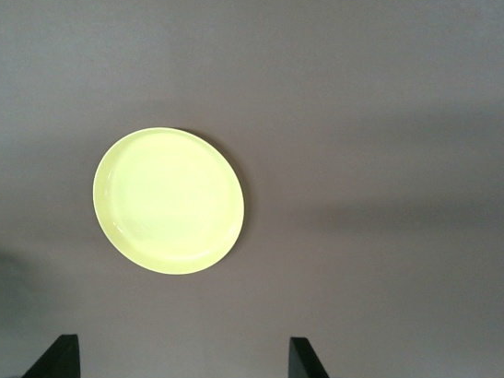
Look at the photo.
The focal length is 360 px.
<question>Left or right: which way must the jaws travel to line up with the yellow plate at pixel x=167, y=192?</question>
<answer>left</answer>
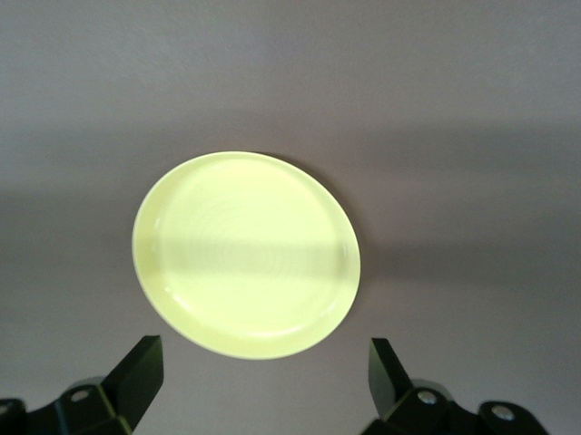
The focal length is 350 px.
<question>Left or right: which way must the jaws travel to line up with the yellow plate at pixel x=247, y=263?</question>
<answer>left</answer>
